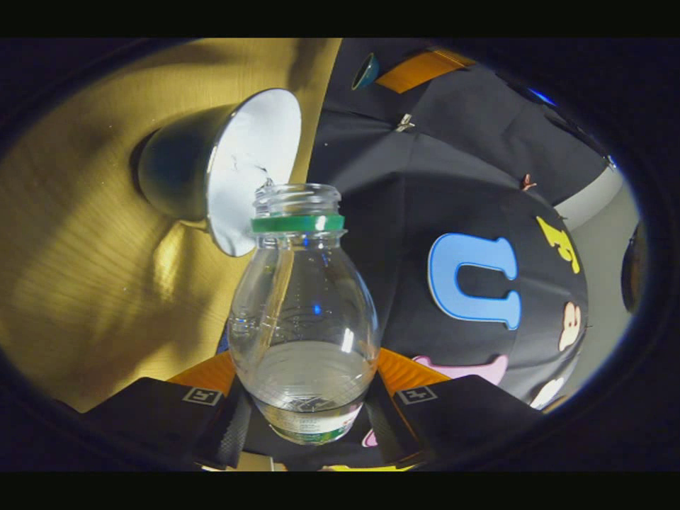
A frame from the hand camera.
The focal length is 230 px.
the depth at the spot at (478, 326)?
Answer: Close to 50.8 cm.
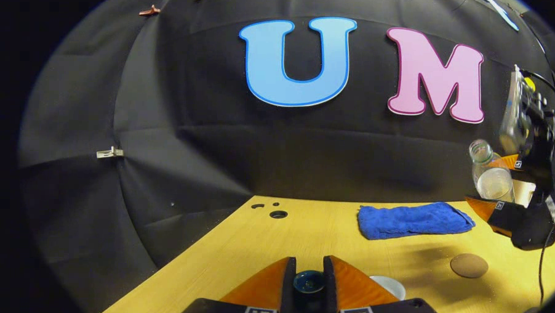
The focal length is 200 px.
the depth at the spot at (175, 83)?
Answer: Close to 59.4 cm.
